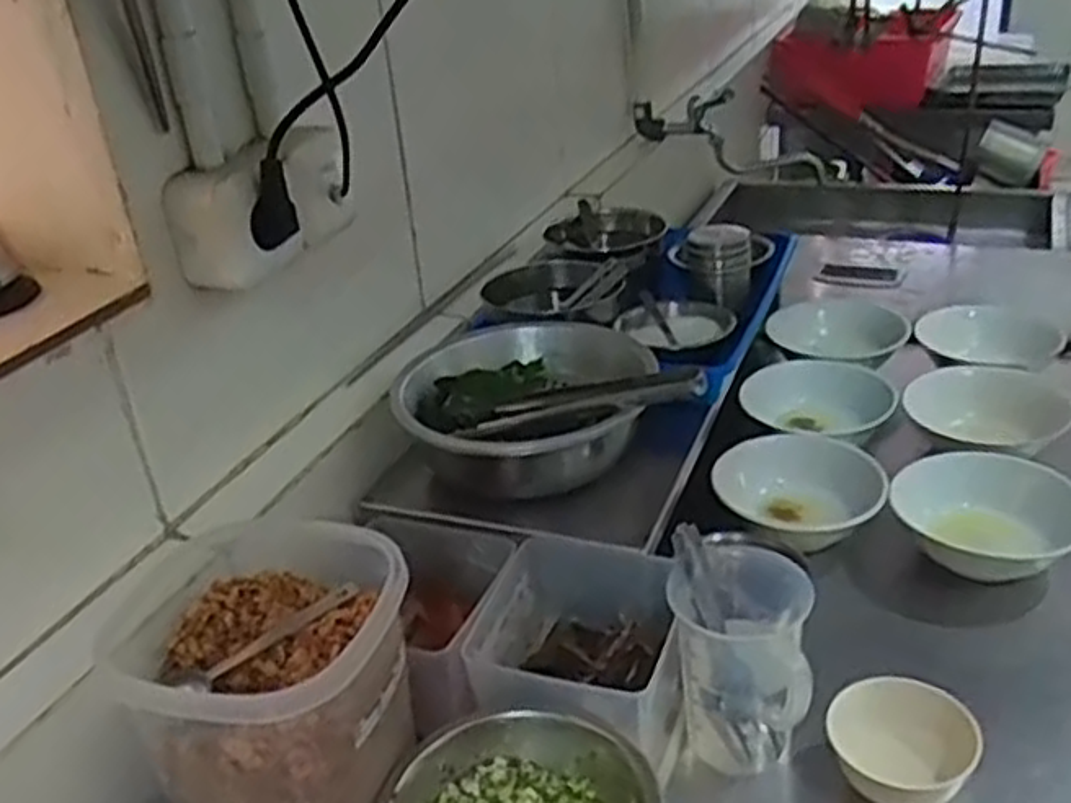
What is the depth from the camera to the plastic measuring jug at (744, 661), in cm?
67.2
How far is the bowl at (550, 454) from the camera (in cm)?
84.7
